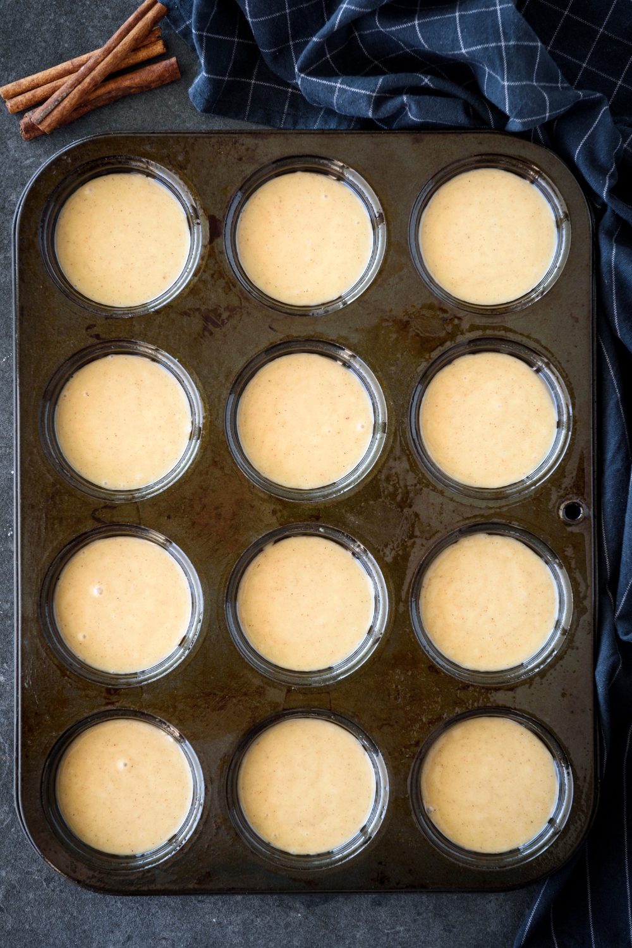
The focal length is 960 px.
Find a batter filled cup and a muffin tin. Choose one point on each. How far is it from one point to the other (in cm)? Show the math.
Batter filled cup: pixel (489, 233), depth ≈ 44.2 cm
Muffin tin: pixel (344, 513), depth ≈ 43.7 cm
Offset in the image plane ≈ 14.6 cm
Depth offset = 44.2 − 43.7 = 0.5 cm
Distance = √(offset in the image plane² + depth offset²) = √(14.6² + 0.5²) = 14.6 cm
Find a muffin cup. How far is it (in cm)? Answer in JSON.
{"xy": [119, 169], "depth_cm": 44.0}
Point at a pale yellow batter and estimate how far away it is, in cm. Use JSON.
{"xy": [124, 787], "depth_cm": 44.1}
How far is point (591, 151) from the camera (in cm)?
43.6
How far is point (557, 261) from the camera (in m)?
0.438
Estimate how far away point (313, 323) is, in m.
0.435
